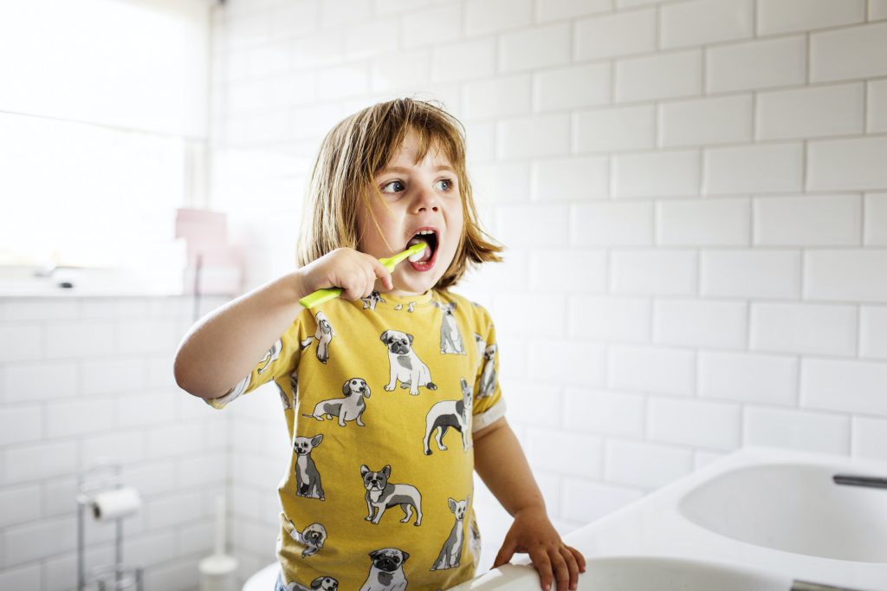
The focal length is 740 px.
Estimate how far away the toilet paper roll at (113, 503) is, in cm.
178.0
